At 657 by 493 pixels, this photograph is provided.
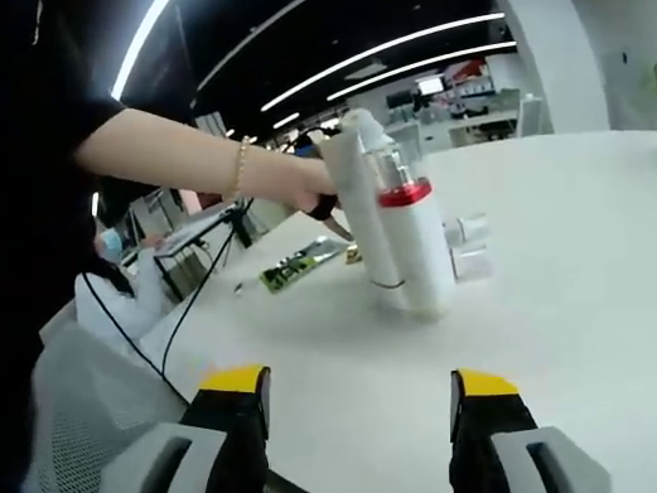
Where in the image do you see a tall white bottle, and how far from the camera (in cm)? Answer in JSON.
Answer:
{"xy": [356, 204], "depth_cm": 24.0}

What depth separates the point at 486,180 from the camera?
0.523m

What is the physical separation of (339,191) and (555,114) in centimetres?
284.7

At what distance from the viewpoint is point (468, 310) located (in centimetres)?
23.0

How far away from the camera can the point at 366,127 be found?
0.910 ft

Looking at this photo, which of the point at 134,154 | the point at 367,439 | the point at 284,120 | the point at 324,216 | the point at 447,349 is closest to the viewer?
the point at 367,439

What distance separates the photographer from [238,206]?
0.812 meters

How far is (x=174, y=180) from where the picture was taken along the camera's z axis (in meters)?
0.269

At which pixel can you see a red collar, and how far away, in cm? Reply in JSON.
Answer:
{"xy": [405, 194], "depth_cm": 19.8}

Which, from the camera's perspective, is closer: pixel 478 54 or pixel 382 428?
pixel 382 428

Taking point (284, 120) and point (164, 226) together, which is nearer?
point (164, 226)

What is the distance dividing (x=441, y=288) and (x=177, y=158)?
0.311 metres

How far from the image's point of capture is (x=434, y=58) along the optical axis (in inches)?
166.56

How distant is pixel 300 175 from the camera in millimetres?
301

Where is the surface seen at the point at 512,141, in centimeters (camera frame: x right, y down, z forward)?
(70.8, -41.5, 80.0)

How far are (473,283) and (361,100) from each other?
6.053 meters

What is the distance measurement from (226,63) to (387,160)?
4268 millimetres

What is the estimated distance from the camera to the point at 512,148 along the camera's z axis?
28.14 inches

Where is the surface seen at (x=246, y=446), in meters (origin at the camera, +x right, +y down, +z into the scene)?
(-0.027, 0.062, 0.063)
